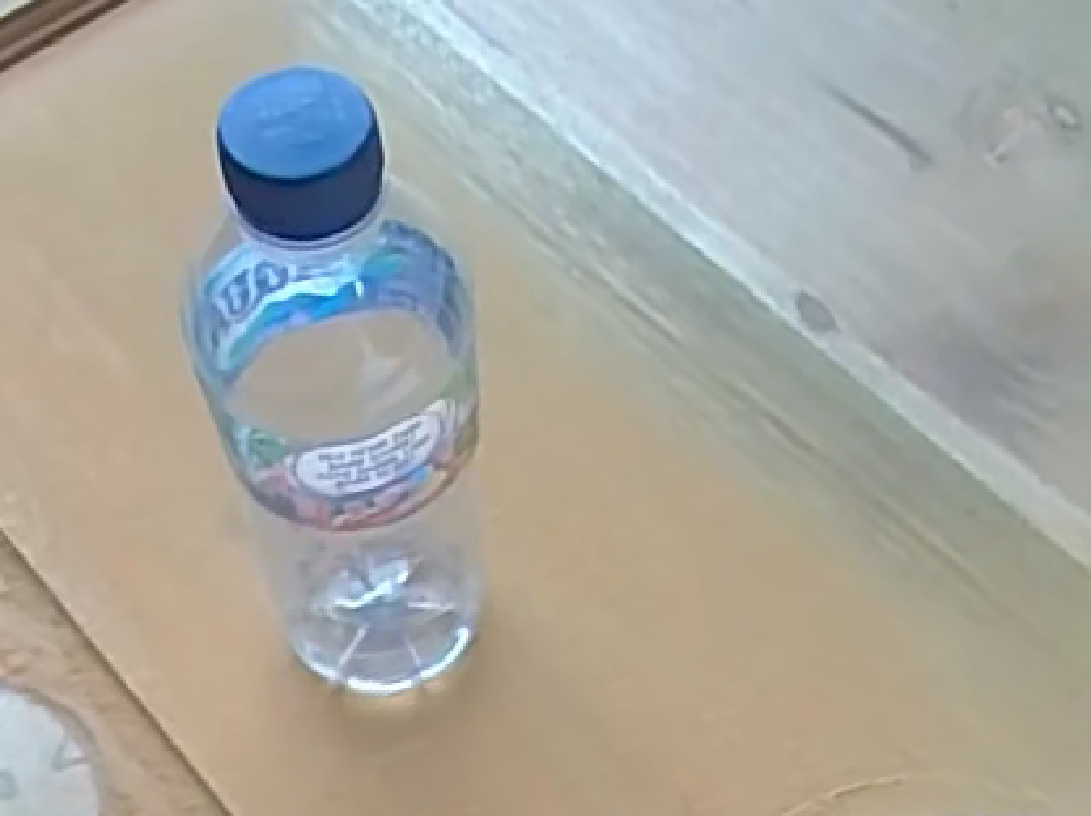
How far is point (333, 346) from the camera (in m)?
0.347
